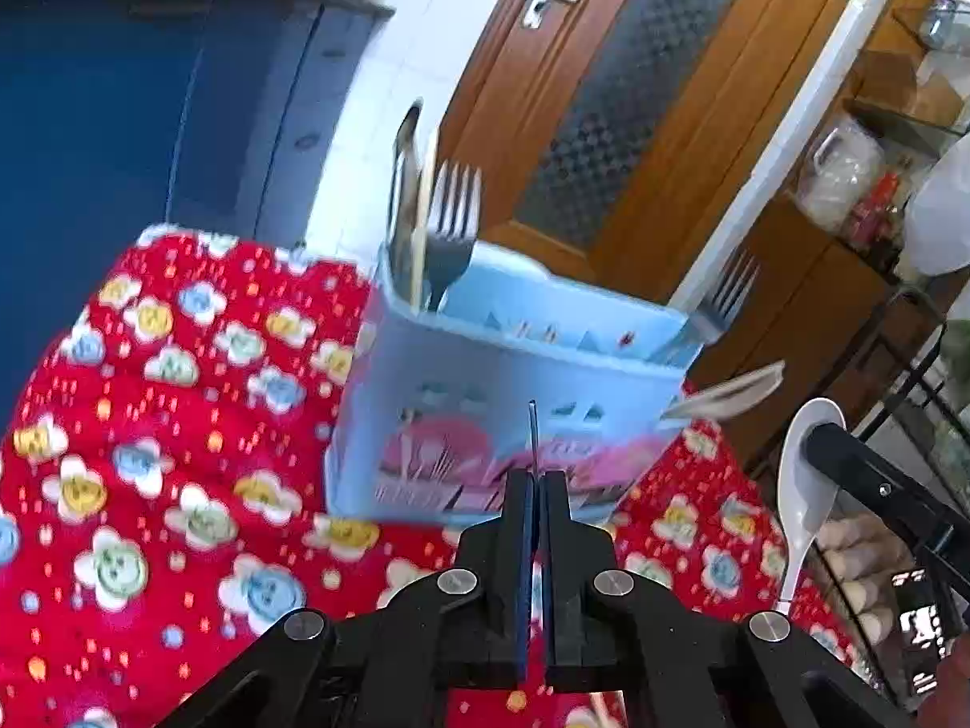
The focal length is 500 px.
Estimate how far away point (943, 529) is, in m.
0.11
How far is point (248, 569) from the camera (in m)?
0.18
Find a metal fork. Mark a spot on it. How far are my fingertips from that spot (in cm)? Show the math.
Where the fingertips would meet: pixel (540, 484), depth: about 13.1 cm
Metal fork: pixel (454, 197), depth: about 21.9 cm
Forward = object depth - fingertip depth = 21.9 - 13.1 = 8.8 cm
Right of the fingertips: about -4.0 cm
Down from the fingertips: about -10.7 cm
Straight-line distance = sqrt(forward^2 + right^2 + down^2) = sqrt(8.8^2 + (-4.0)^2 + (-10.7)^2) = 14.4 cm
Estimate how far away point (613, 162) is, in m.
1.34
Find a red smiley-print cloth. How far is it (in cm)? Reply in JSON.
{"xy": [151, 519], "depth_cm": 17.4}
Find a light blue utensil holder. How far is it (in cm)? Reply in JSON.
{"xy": [432, 422], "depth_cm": 20.5}
